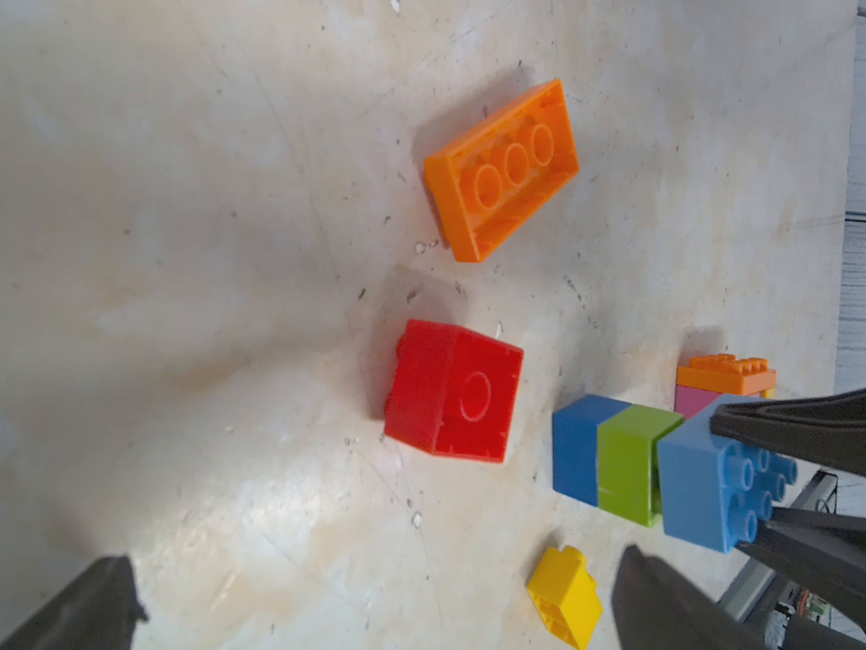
- Measuring the blue brick at (577, 418)'s sideways offset from the gripper along the camera's right-to-left axis, is it positive or negative?
- Negative.
- Sweeping a sheet leftward across the whole view, which ends up covered last: the blue brick at (577, 418) or the orange brick at (724, 374)?
- The blue brick.
- Which half of the photo could be discarded by mistake without losing the orange brick at (724, 374), right or left?
- Left.
